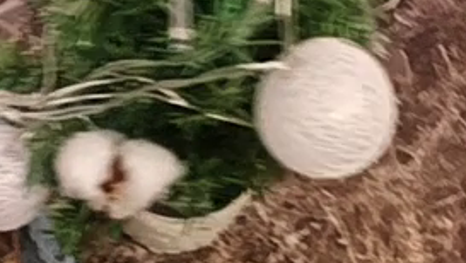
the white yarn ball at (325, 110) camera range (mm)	195
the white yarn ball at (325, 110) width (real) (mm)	50
